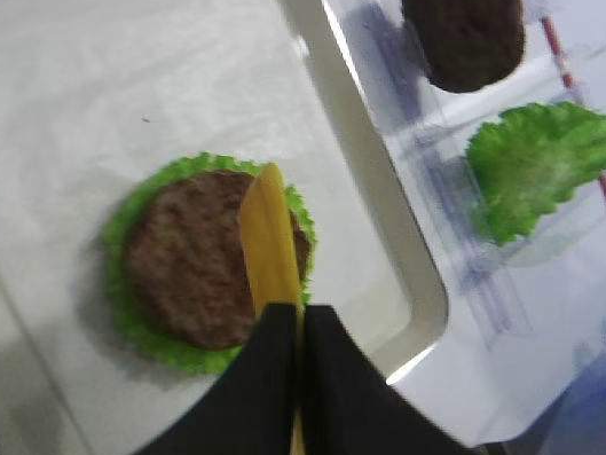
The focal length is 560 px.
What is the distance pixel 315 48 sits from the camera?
1.138 ft

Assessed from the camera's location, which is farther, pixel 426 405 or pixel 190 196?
pixel 426 405

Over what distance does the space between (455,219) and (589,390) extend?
197mm

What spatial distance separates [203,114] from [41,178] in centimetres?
9.2

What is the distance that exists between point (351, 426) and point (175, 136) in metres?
0.259

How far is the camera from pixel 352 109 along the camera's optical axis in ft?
1.148

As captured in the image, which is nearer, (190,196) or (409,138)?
(190,196)

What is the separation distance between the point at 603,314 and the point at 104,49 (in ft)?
1.431

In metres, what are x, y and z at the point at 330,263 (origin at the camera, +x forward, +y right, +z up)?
(0.352, 0.017, -0.022)

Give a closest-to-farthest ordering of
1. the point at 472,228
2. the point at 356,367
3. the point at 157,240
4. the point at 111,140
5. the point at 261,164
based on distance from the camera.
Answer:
the point at 356,367 < the point at 157,240 < the point at 111,140 < the point at 261,164 < the point at 472,228

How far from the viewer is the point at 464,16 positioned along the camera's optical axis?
33.7cm

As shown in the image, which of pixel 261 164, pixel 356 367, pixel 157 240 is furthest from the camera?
pixel 261 164

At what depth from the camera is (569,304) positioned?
1.515 ft

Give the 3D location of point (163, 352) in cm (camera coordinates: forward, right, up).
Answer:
(27.9, -6.9, -6.2)

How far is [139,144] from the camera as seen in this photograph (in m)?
0.300

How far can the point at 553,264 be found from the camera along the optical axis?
1.490 ft

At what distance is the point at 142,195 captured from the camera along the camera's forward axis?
27.7 centimetres

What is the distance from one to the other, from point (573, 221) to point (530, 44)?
14.9 centimetres

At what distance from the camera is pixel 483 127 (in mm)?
377

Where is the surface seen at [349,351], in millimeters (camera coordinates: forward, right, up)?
(95, 8, -21)

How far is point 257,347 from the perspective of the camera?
9.6cm

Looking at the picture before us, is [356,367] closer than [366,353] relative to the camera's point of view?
Yes

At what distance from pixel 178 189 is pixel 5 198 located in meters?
0.083
